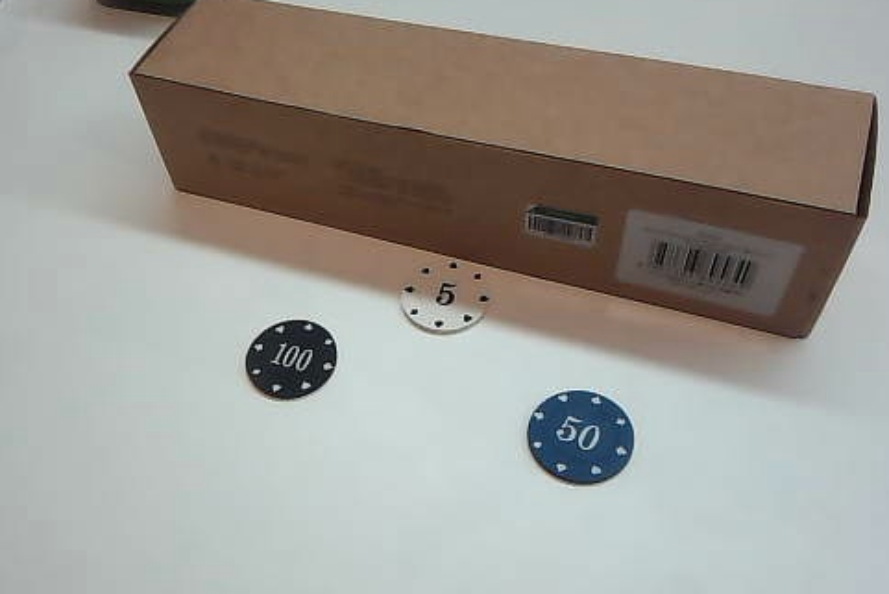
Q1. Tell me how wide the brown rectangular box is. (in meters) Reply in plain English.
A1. The brown rectangular box: about 0.090 metres.

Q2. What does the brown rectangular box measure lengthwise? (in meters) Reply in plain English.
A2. I'd guess 0.287 metres.

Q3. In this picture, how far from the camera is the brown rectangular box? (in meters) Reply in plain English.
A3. The camera is 0.320 metres from the brown rectangular box.

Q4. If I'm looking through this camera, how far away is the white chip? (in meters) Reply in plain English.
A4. Approximately 0.358 metres.

